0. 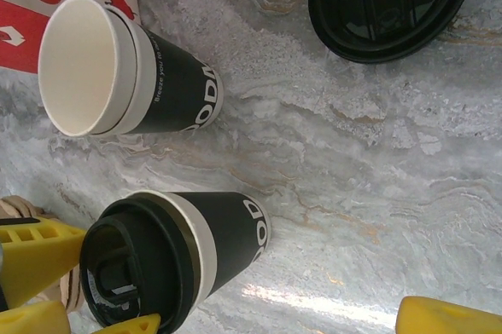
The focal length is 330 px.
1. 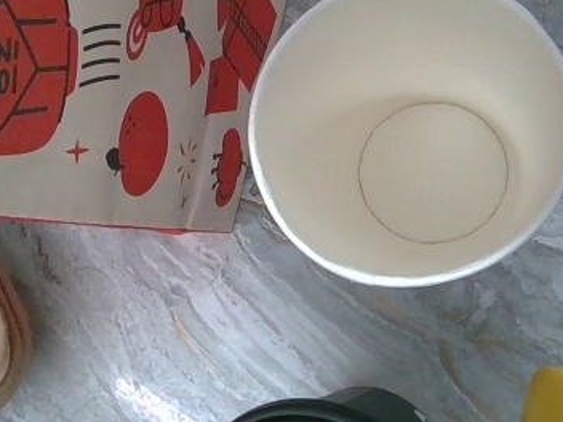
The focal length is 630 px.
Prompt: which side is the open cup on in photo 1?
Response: right

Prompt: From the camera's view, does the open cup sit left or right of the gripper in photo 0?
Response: left

